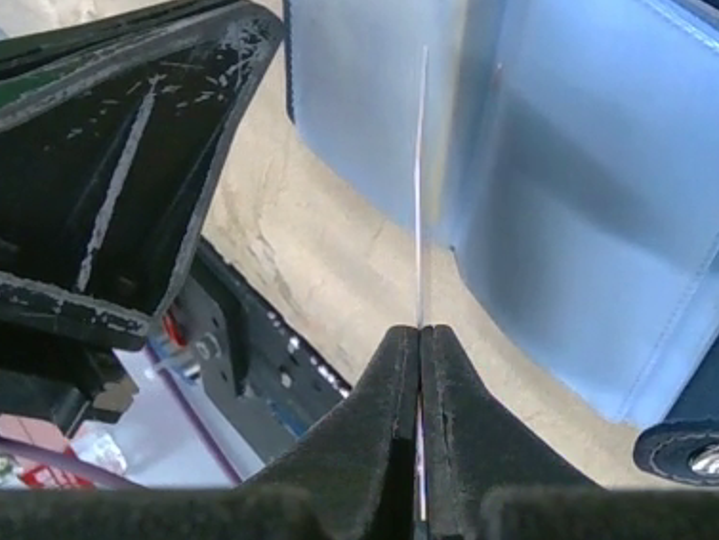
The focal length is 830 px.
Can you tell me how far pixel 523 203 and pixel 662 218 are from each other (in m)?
0.04

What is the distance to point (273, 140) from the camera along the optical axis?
0.29m

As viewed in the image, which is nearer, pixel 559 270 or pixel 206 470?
pixel 559 270

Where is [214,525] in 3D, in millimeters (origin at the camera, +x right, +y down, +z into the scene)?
(-6, 10, 34)

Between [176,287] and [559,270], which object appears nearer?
[559,270]

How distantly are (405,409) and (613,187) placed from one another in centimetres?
7.5

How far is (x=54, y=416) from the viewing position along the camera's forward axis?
0.614 feet

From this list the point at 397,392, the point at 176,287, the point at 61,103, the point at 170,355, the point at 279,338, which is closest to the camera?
the point at 397,392

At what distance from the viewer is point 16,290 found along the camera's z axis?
6.94 inches

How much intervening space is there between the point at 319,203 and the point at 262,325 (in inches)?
4.28

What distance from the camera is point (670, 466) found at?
5.13 inches

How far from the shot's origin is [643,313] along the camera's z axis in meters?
0.16

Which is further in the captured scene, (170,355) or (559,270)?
(170,355)

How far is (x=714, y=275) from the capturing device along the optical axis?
14.5 centimetres

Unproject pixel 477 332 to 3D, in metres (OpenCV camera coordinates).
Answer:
(0.034, 0.018, 0.238)

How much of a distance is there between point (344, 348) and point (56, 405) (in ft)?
0.48

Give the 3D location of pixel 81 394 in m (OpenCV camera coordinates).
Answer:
(-0.060, 0.027, 0.185)

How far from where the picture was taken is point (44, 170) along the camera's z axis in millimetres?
183

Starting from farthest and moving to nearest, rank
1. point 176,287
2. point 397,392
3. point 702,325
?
point 176,287, point 702,325, point 397,392

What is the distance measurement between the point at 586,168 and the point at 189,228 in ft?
0.32

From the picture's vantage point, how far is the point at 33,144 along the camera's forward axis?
179 mm

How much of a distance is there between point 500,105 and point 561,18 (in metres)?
0.03

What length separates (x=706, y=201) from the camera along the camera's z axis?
5.41 inches
